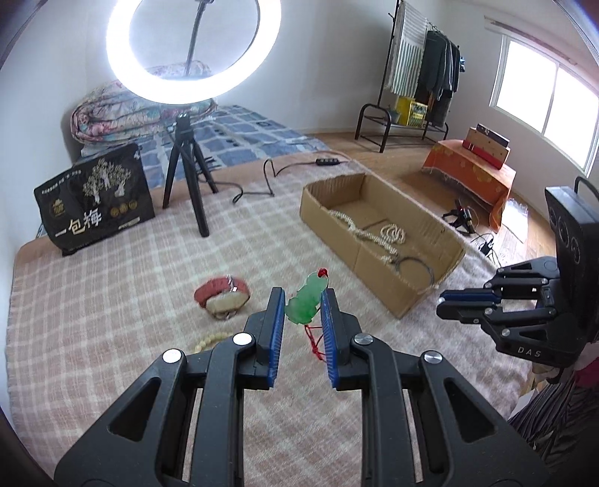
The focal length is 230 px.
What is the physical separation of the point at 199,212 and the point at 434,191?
146.7 cm

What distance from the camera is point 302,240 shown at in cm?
36.6

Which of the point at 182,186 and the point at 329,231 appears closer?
the point at 329,231

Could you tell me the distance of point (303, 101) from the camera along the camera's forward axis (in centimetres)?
163.7

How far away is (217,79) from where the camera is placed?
0.860 feet

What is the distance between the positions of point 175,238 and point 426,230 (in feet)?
1.413

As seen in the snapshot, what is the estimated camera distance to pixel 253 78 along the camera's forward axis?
130.3 cm

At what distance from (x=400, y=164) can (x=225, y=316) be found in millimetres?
1740

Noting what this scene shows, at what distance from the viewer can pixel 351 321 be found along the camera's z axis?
0.090m

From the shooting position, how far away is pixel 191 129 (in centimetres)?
30.4

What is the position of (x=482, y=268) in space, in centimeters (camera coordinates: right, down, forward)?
(37.0, 6.5, 35.9)

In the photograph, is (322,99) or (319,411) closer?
(319,411)

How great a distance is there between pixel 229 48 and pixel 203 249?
57.69 inches

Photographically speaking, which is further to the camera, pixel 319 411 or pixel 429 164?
pixel 429 164

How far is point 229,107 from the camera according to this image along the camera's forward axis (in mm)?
1234

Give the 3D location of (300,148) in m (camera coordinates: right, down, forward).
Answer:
(-0.003, -0.291, 0.725)

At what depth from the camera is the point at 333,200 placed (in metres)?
0.433
